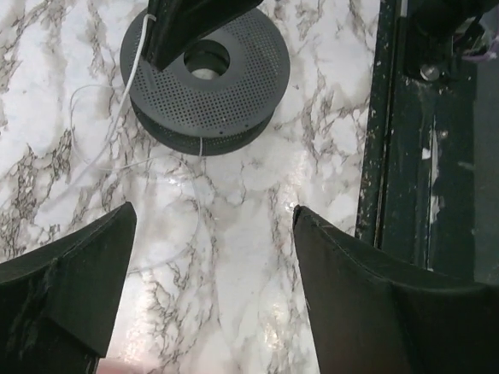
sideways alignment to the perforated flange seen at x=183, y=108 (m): left: 0.043
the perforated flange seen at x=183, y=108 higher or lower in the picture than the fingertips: higher
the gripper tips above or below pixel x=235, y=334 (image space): above
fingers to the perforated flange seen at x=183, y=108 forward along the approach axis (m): 0.212
